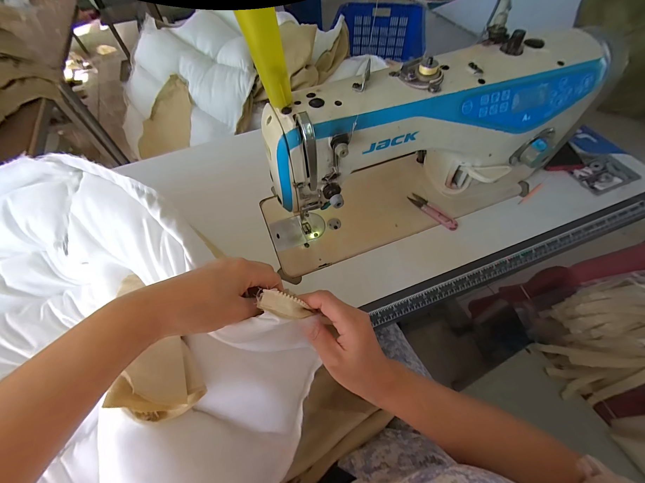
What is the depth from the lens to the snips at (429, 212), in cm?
49.5
